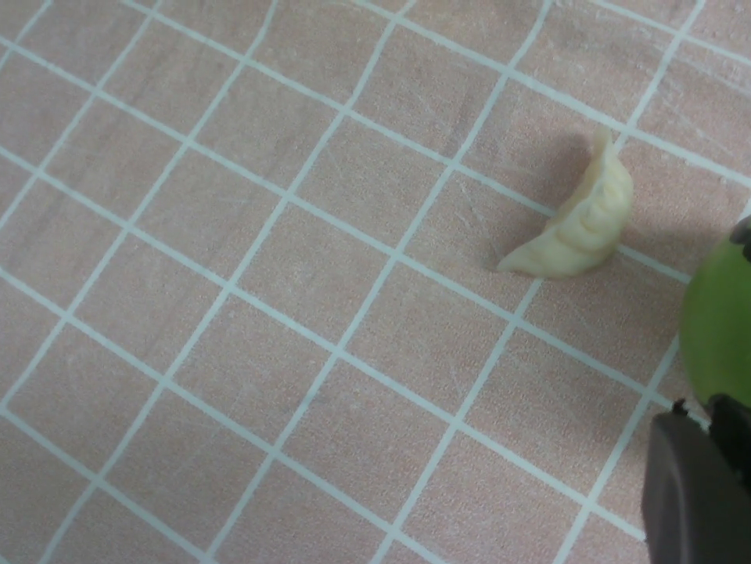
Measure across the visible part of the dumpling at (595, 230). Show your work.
Physical size ≈ 2.3 cm
Edge pixels: (561, 205), (616, 245)
Apparent size = √((616 - 561)² + (245 - 205)²) = 68 px
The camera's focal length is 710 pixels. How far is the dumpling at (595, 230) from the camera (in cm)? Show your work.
Distance from the camera = focal length · physical size / apparent size = 710 · 2.3 / 68 = 24.0 cm
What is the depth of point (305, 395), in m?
0.243
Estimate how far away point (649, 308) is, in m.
0.234
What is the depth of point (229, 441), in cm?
24.3
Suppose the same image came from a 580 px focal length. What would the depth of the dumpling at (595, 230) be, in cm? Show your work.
Distance from the camera = focal length · physical size / apparent size = 580 · 2.3 / 68 = 19.6 cm
